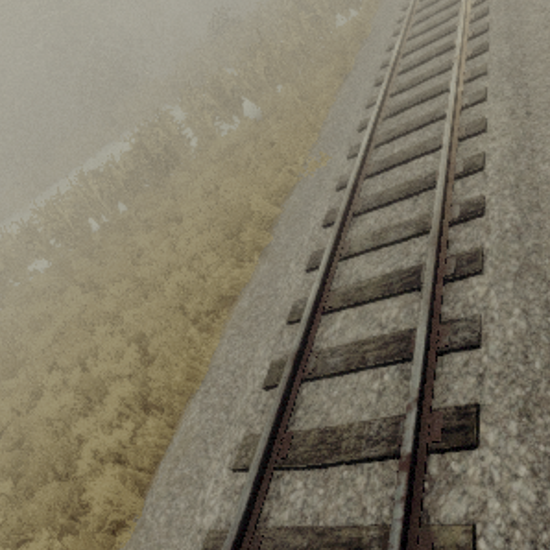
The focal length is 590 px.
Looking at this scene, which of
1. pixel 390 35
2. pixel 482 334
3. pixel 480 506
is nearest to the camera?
pixel 480 506

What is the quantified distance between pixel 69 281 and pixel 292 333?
10.2 meters

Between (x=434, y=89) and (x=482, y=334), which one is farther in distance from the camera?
(x=434, y=89)

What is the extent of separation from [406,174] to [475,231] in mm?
2250

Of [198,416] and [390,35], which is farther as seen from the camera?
[390,35]

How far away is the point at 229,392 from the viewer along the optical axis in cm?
748

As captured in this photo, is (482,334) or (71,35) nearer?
(482,334)

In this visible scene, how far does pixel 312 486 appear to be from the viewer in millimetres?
5387

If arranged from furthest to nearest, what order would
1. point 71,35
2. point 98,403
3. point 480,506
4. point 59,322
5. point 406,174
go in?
point 71,35, point 59,322, point 98,403, point 406,174, point 480,506

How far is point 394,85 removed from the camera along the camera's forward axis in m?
12.1

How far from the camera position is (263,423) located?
253 inches

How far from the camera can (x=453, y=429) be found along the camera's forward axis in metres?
4.92

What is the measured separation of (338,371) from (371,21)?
16.3 metres

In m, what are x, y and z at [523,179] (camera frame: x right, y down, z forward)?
(2.98, -1.17, 7.16)

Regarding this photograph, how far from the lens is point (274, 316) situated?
8043 millimetres

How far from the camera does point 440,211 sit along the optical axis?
708 cm

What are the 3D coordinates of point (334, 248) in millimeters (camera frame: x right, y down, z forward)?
(804, -391, 8074)

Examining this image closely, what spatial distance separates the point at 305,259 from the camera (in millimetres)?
8628

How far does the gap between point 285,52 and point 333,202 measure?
38.4 ft

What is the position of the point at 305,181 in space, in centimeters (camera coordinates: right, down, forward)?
(58, -185, 1141)

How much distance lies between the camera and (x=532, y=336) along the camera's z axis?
5.33 m

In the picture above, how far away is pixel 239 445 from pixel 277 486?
2.81 ft
